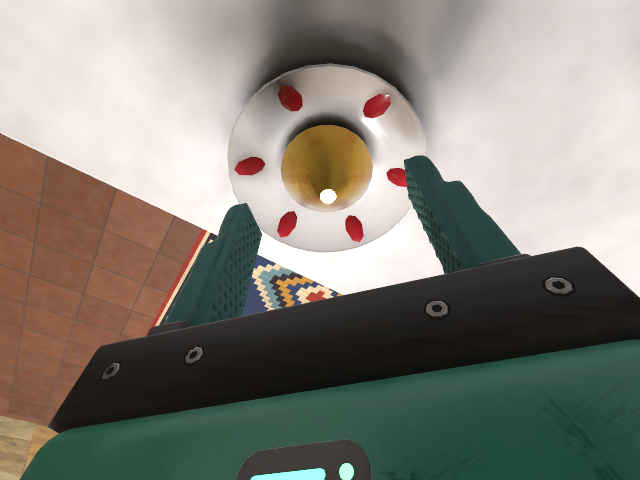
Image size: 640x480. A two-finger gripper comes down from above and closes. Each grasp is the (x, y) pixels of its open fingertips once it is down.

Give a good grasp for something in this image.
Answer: [[267, 148], [380, 190]]

